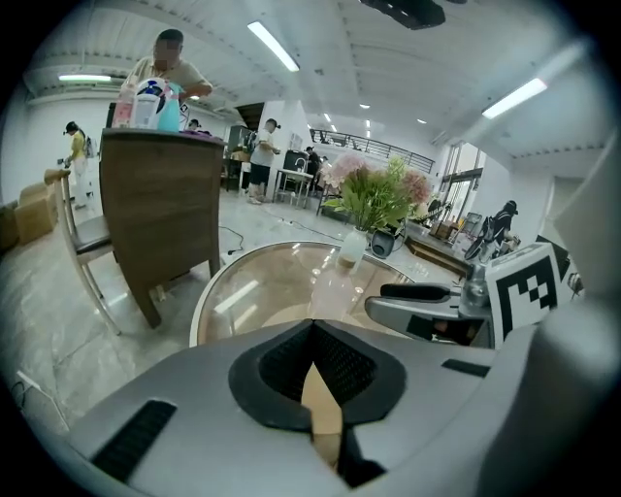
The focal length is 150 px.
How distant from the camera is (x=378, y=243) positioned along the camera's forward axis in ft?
6.282

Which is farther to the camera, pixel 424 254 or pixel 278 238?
pixel 424 254

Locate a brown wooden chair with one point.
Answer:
[160, 210]

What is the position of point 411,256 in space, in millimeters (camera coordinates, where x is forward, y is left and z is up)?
(2226, -1695, -104)

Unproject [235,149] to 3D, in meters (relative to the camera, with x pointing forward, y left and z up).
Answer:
(3.323, 2.132, 2.793)

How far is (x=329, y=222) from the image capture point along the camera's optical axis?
2746 millimetres

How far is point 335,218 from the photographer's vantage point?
123.55 inches

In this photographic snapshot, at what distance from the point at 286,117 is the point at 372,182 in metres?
3.900

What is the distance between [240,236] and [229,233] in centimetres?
12.4

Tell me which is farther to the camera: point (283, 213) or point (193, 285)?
point (283, 213)

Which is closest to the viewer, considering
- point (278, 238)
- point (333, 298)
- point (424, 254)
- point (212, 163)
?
point (333, 298)

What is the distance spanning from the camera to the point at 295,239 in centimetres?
168.6

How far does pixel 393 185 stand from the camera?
26.2 cm

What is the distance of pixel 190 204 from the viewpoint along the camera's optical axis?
0.482 m

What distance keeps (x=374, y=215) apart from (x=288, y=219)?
2.078 m

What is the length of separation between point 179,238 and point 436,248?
3660mm

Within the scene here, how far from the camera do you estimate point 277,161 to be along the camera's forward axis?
3015 millimetres

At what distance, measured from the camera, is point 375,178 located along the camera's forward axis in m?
0.276
